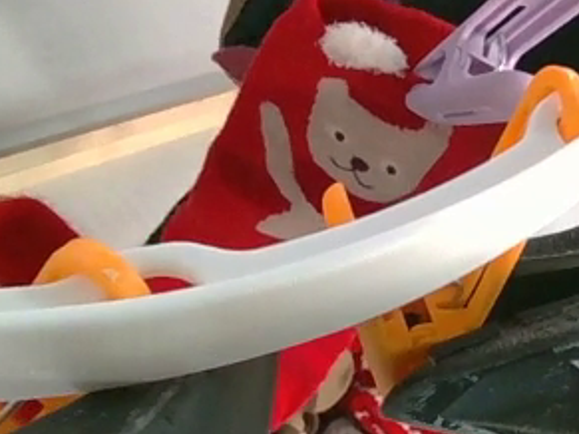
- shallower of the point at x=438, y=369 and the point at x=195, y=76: point at x=438, y=369
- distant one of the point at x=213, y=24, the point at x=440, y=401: point at x=213, y=24
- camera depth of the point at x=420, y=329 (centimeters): 15.5
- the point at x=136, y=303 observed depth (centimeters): 10.6
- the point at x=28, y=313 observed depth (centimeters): 10.6
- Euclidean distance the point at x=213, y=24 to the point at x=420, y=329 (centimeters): 62.9
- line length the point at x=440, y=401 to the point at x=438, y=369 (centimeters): 0.9
